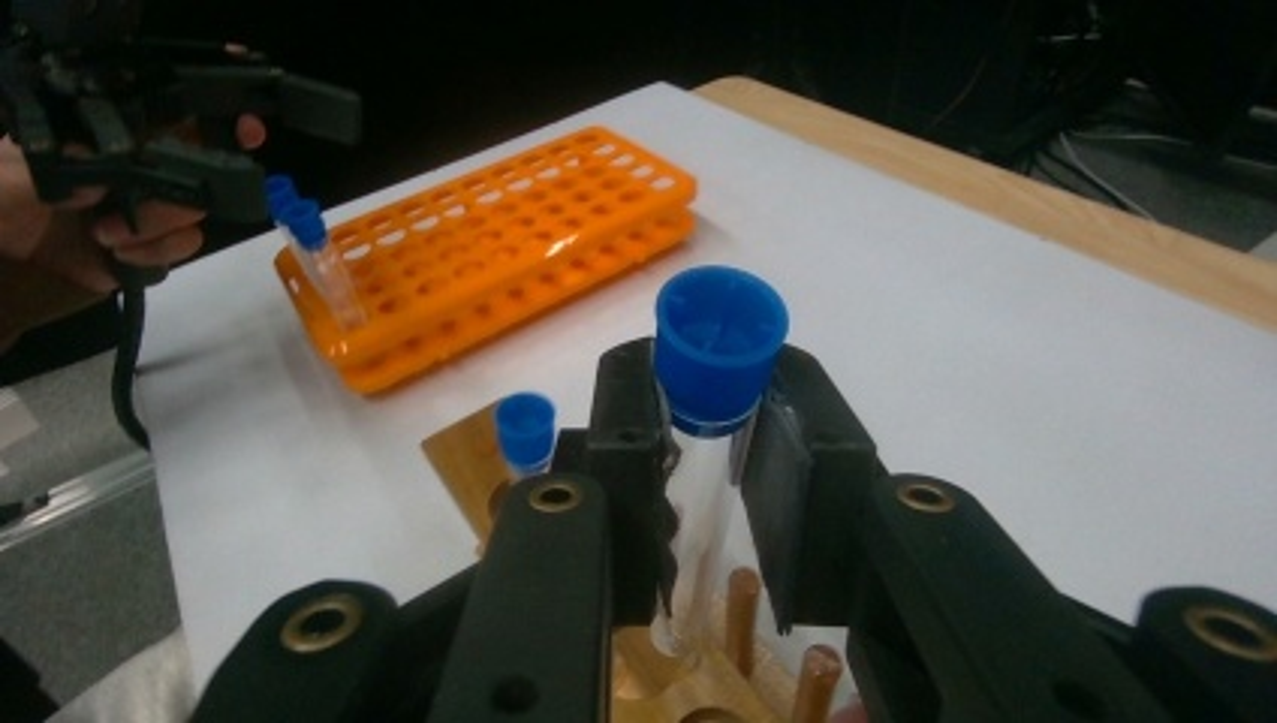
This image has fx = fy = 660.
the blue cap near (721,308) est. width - 1.3 centimetres
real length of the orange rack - 23.9 centimetres
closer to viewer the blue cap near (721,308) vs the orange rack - the blue cap
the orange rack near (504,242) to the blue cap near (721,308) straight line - 33.0 centimetres
